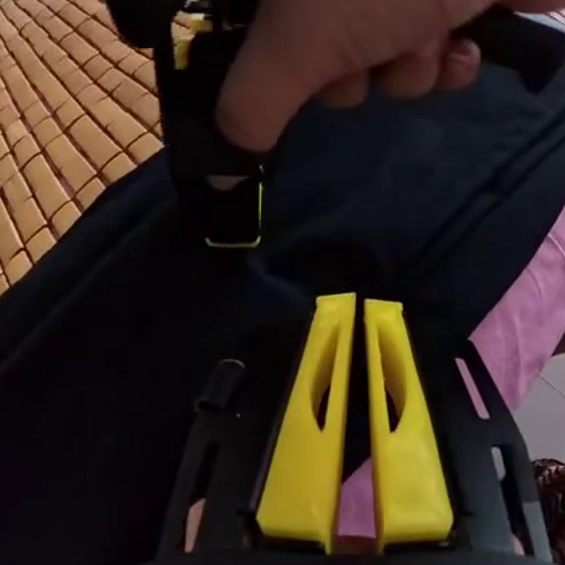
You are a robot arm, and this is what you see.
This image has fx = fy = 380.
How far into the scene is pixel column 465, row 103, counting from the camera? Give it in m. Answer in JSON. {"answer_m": 0.200}
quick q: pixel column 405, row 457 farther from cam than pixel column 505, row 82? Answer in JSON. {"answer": false}
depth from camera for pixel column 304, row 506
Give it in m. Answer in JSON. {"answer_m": 0.063}
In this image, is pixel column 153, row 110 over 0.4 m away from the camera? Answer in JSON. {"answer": false}
